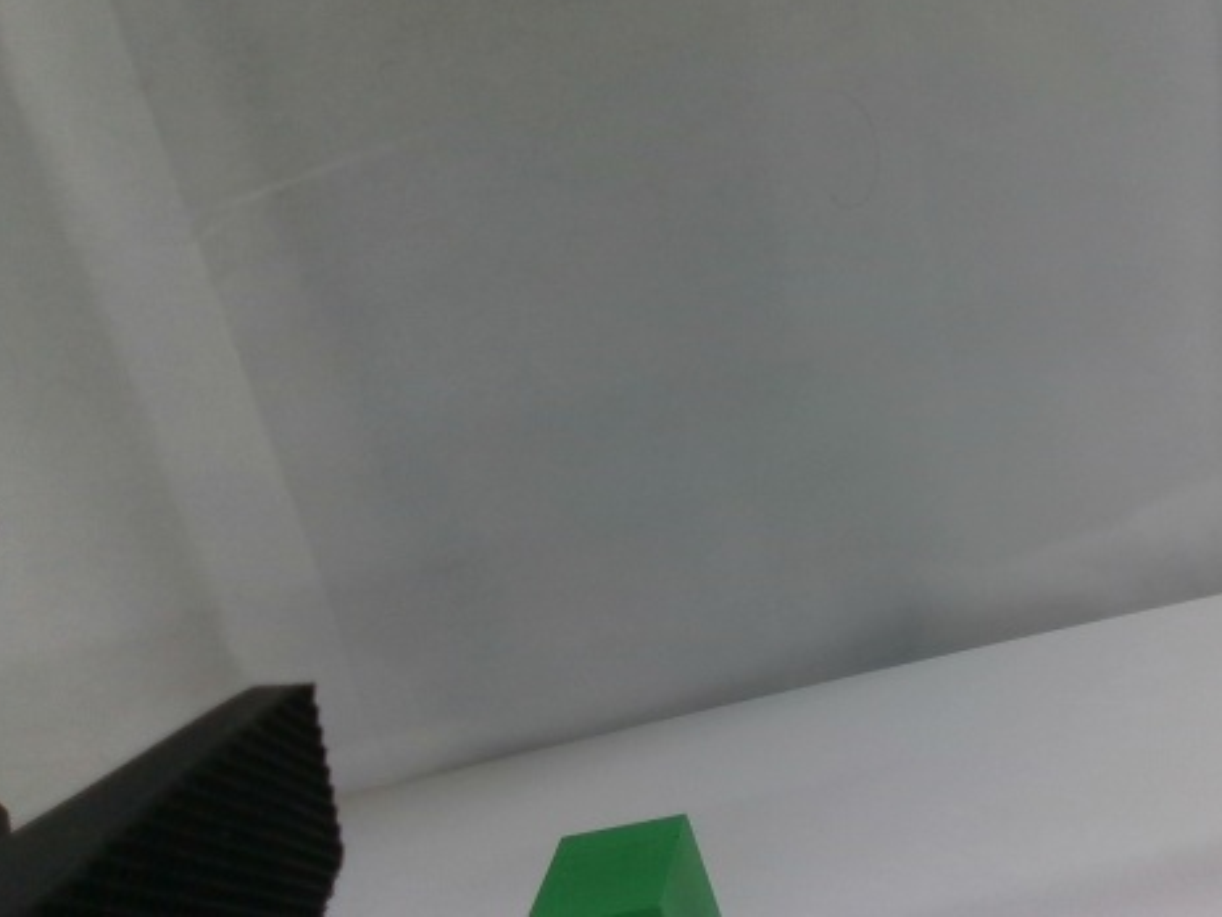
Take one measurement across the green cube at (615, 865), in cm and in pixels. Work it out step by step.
True size: about 5.5 cm
Opposite edges: (551, 865), (704, 865)
Size in pixels = 704 - 551 = 153 px
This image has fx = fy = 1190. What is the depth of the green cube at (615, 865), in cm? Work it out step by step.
Distance from the camera = focal length * true size / size in pixels = 1190 * 5.5 / 153 = 42.8 cm
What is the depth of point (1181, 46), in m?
0.548
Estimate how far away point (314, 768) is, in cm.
11.8
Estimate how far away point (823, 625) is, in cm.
62.0
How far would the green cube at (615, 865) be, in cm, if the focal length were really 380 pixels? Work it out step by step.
Distance from the camera = focal length * true size / size in pixels = 380 * 5.5 / 153 = 13.7 cm
